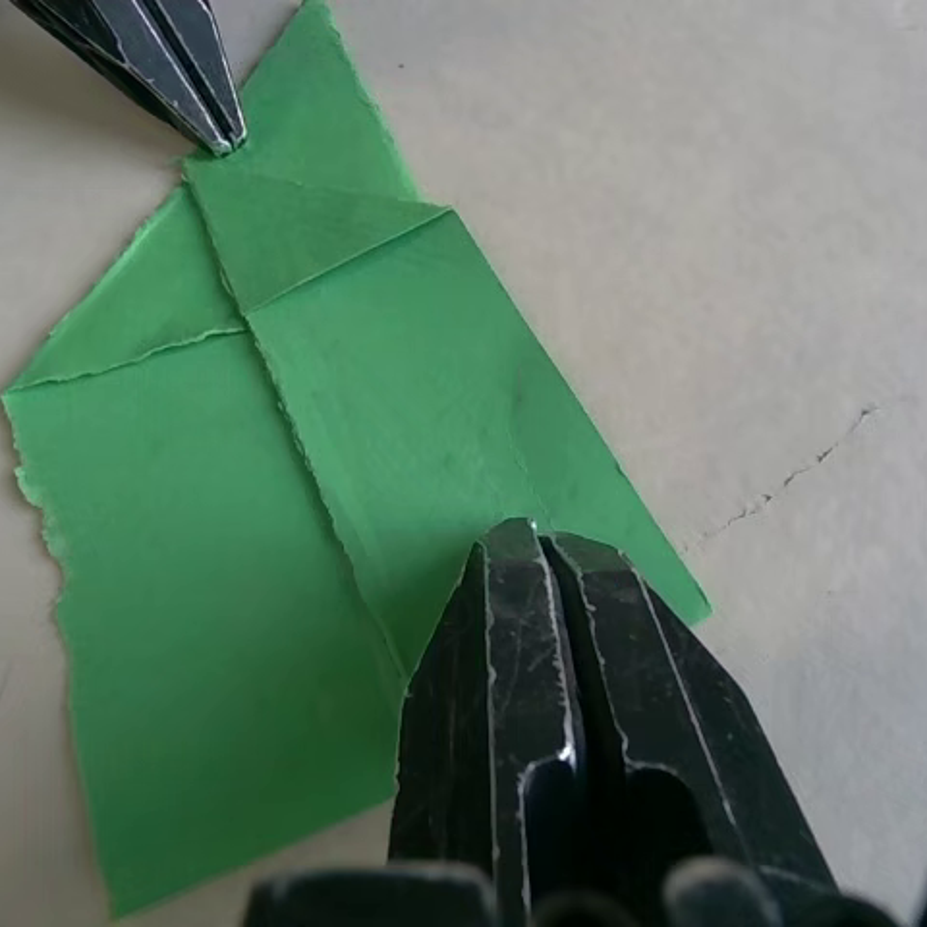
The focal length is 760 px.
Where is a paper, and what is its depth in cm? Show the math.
Pixel: (300, 396)
Opposite edges: (64, 592), (511, 305)
Size in pixels = √((511 - 64)² + (592 - 305)²) = 531 px
Physical size ≈ 7.8 cm
Depth = focal length × physical size / size in pixels = 760 × 7.8 / 531 = 11.2 cm
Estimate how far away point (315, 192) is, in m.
0.131
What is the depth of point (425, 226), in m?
0.127
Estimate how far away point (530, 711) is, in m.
0.061
